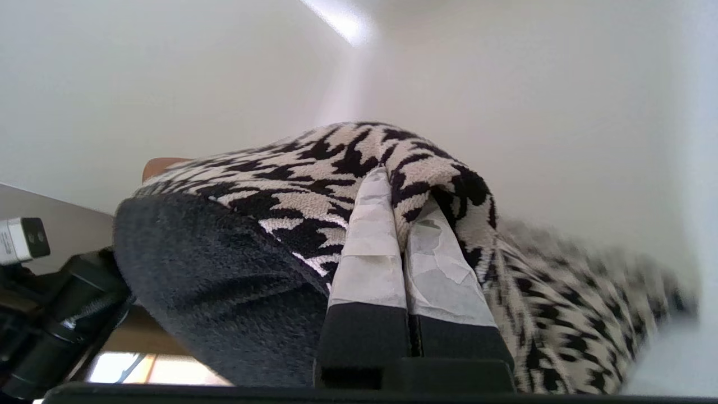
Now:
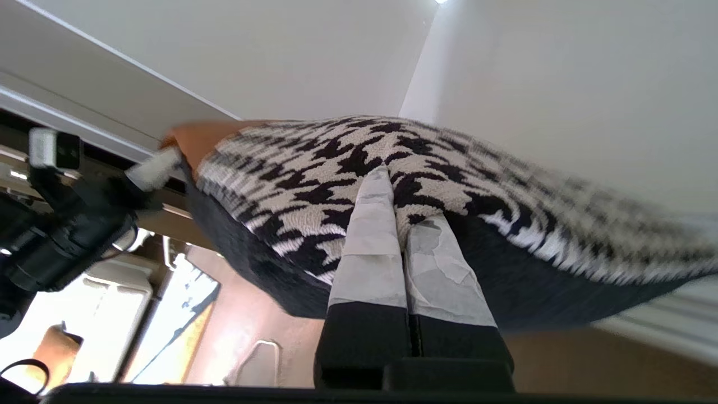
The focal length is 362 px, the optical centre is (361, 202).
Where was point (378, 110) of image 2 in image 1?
hidden
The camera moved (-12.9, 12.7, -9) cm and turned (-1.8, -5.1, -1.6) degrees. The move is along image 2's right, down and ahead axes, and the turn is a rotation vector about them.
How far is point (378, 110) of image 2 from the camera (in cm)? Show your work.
Same point in image 1: hidden, so can't triangulate
Depth by eye ≈ 75.3 cm
